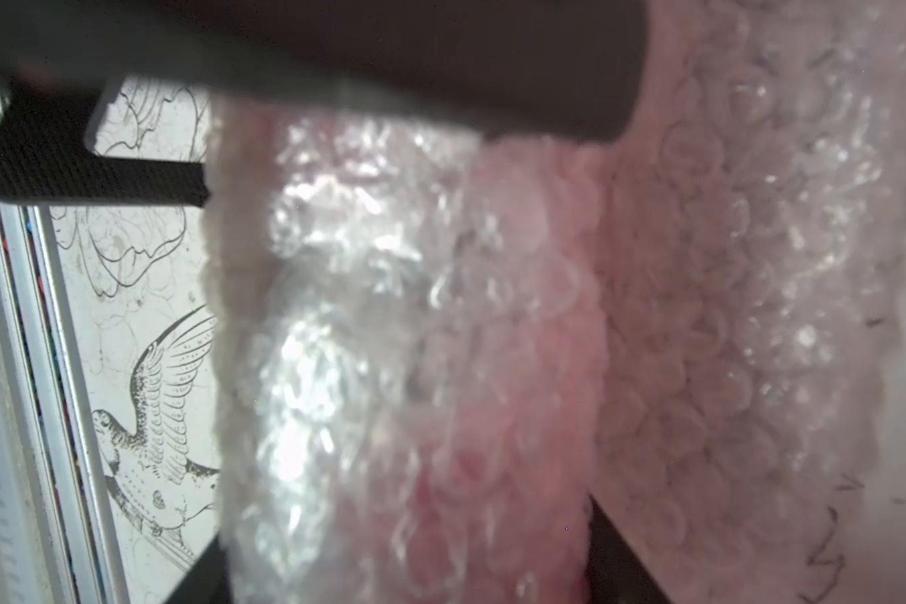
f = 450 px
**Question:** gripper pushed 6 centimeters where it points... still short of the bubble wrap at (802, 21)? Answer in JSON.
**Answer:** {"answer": false}

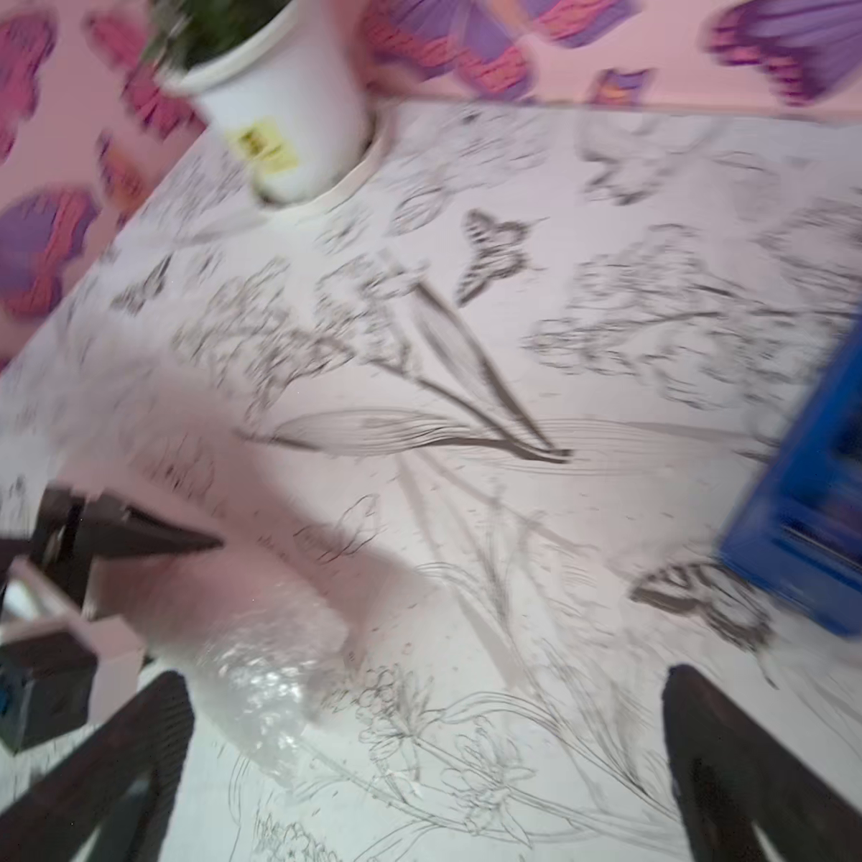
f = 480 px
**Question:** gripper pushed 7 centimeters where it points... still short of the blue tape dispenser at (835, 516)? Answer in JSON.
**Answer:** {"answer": true}

